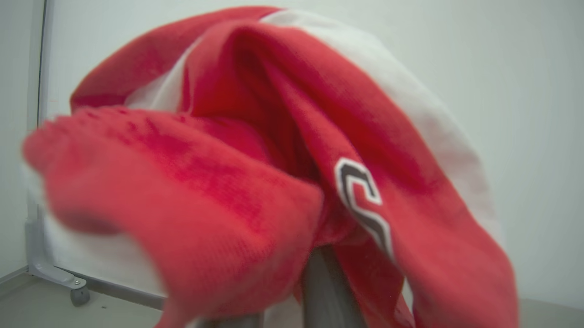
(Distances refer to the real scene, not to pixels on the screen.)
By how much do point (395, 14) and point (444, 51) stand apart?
14.0 centimetres

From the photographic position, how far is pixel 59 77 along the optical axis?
614 millimetres

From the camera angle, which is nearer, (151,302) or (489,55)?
(489,55)

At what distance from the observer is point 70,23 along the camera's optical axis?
0.571 metres

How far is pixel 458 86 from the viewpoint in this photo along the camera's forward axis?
508 millimetres

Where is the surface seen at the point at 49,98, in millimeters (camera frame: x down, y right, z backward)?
(-247, -737, -628)

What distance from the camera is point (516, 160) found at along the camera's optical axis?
534 mm

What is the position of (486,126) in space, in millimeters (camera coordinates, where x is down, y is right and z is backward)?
(-131, 470, -523)

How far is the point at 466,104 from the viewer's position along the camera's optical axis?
0.515 meters

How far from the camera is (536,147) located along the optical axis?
0.518 m

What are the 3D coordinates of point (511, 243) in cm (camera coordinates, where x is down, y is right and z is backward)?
(17.5, 59.8, -57.9)

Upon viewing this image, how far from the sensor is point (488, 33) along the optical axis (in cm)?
47.8

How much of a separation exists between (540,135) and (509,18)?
0.284 m

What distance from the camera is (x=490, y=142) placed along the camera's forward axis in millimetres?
530

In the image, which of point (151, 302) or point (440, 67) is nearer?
point (440, 67)

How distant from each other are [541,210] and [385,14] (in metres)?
0.638

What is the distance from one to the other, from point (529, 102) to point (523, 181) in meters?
0.195

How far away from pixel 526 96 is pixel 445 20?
10.51 inches

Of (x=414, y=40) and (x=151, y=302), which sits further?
(x=151, y=302)

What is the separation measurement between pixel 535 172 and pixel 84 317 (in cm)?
134.0

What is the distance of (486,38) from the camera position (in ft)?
1.577
